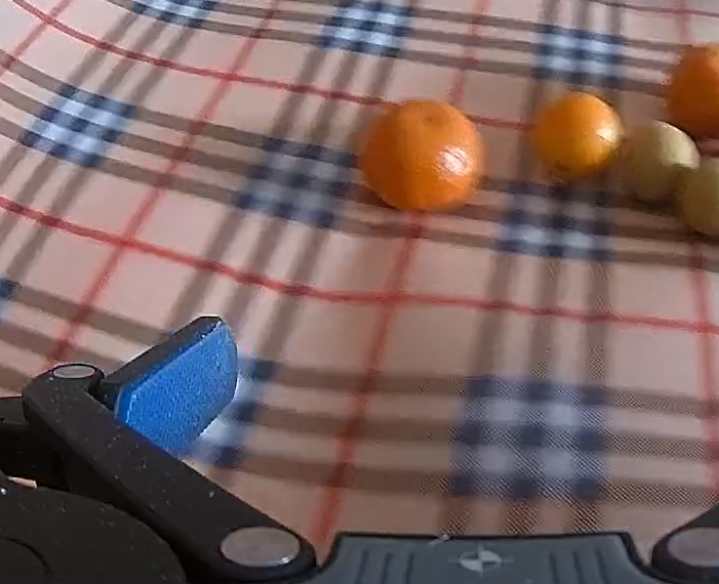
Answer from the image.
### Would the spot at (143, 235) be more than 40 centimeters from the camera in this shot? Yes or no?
no

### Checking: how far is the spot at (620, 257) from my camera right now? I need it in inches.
Somewhere near 9.9 inches.

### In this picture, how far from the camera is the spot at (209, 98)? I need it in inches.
I'd estimate 12.3 inches.

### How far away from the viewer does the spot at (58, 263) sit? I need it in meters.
That's 0.257 meters.

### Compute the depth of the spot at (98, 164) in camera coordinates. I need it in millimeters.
I'd estimate 289 millimeters.

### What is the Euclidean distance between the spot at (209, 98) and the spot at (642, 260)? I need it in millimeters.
It comes to 187 millimeters.

